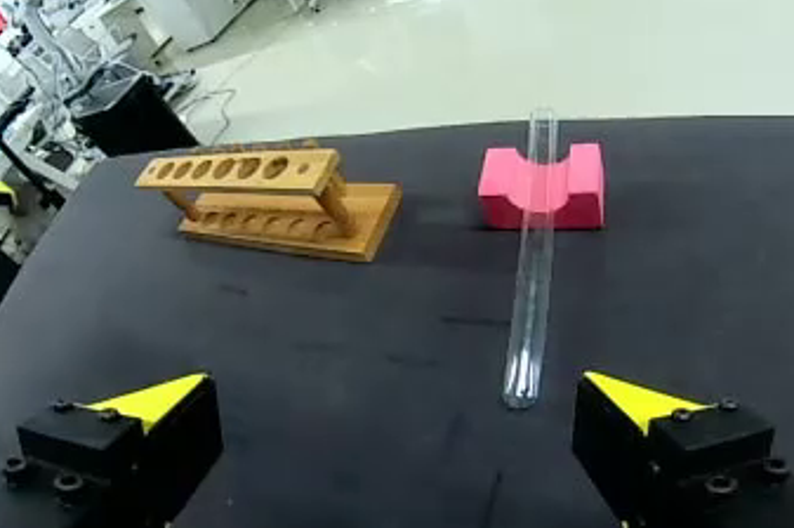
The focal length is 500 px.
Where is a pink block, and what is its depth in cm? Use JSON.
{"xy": [573, 182], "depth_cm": 29.7}
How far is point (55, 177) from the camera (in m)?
1.918
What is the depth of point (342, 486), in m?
0.258
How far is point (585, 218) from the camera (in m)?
0.306
